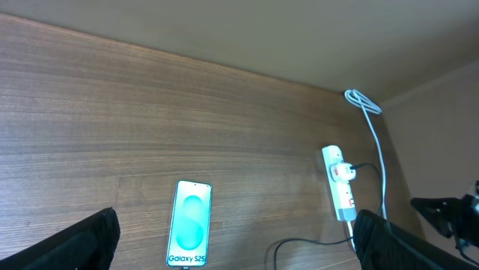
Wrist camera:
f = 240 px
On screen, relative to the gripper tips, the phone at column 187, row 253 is lower.
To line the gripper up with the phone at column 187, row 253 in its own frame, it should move 9.0 cm left and 29.4 cm down.
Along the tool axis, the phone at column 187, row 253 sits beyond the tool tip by 21.3 cm.
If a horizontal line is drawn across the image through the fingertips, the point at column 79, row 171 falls above it.
